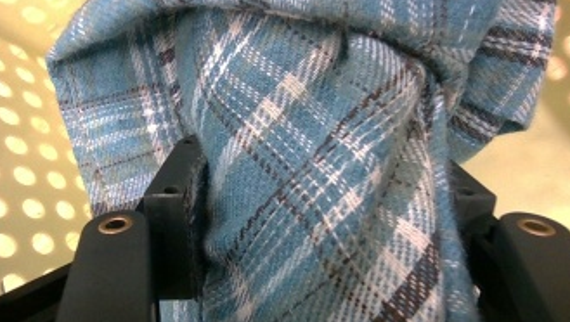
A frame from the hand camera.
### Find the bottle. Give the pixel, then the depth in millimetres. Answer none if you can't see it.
none

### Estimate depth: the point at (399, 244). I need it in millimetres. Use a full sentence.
From the lens, the point at (399, 244) is about 72 mm away.

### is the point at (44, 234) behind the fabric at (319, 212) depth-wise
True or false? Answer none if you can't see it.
True

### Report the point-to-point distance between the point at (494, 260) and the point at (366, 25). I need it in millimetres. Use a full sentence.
Measured in 3D, the distance from the point at (494, 260) to the point at (366, 25) is 53 mm.

